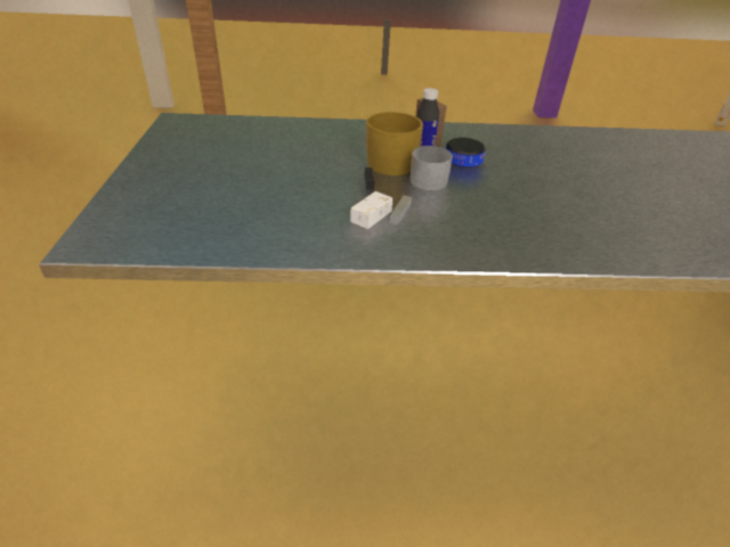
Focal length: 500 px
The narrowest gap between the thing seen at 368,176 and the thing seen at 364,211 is 5.7 centimetres.
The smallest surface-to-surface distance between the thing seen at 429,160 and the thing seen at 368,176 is 7.6 centimetres.
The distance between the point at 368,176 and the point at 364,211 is 14.8 centimetres.
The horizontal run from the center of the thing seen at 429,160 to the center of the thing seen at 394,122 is 10.1 centimetres.
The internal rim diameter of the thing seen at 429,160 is 7.4 centimetres.
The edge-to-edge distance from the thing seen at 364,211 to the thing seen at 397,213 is 0.9 centimetres.
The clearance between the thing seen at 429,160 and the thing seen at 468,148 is 5.6 centimetres.
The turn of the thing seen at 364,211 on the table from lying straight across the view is 55 deg.
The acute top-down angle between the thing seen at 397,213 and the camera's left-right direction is 69 deg.
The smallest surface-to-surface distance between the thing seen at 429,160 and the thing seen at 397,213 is 6.5 centimetres.
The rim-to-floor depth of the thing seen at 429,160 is 5.3 centimetres.
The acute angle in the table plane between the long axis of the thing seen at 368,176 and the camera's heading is 6 deg.
